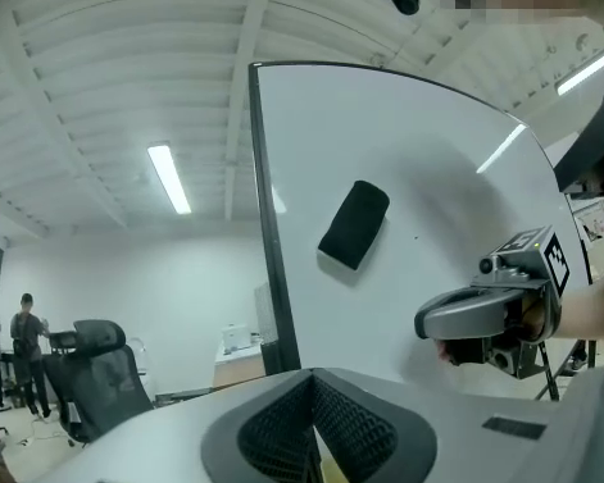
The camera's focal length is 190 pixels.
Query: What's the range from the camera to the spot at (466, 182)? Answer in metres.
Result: 0.304 metres
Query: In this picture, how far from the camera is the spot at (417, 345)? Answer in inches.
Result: 8.1 inches
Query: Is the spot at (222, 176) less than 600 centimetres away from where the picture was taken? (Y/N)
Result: Y
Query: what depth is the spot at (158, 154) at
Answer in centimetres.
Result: 142.9 centimetres
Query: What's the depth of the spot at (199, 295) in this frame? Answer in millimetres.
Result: 2805 millimetres
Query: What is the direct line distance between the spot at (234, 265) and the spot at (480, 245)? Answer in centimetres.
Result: 325.5 centimetres
